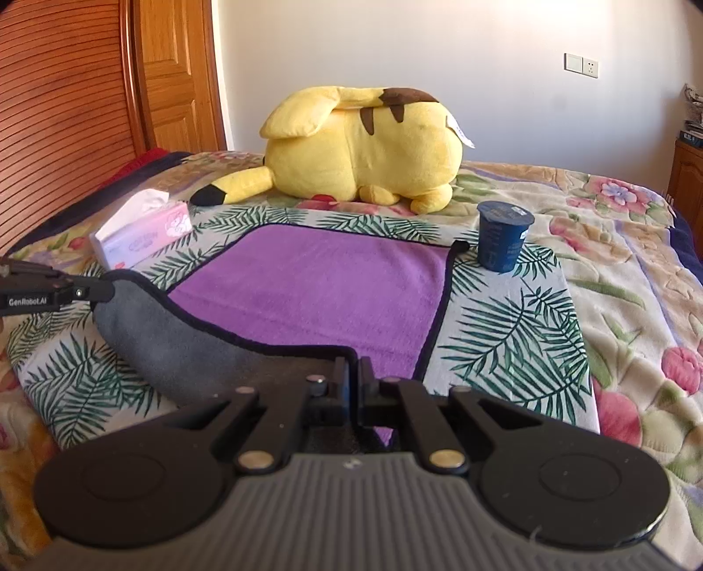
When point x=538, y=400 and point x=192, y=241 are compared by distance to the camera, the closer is point x=538, y=400.
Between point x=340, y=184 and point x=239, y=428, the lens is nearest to point x=239, y=428.
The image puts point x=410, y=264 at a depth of 13.2 inches.
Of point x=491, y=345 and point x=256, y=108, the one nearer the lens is point x=491, y=345.
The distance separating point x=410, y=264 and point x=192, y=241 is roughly 11.7 inches.
